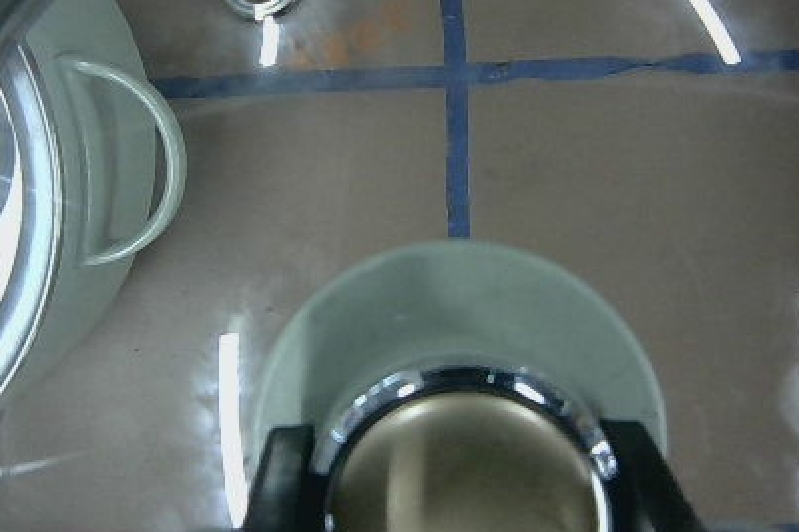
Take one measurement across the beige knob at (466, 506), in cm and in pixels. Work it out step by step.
Real size ≈ 3.6 cm
Endpoints: (329, 506), (594, 506)
Size in pixels = 594 − 329 = 265 px
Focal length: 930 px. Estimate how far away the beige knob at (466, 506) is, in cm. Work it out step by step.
Distance = focal length × real size / size in pixels = 930 × 3.6 / 265 = 12.6 cm
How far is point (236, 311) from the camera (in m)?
0.441
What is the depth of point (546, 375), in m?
0.134
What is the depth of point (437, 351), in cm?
14.3
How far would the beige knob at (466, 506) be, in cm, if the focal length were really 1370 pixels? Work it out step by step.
Distance = focal length × real size / size in pixels = 1370 × 3.6 / 265 = 18.6 cm
